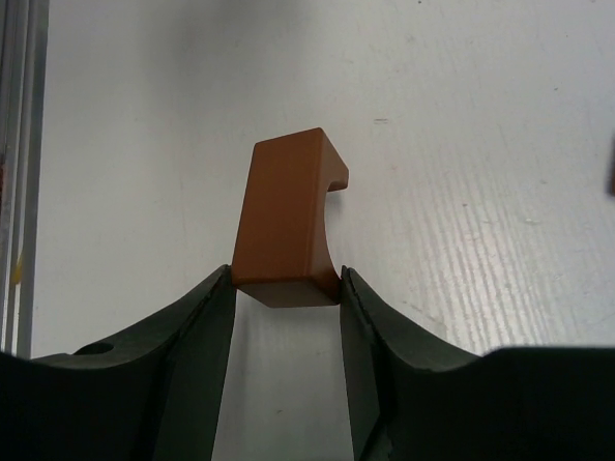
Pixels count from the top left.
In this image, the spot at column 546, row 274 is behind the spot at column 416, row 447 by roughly 11cm.
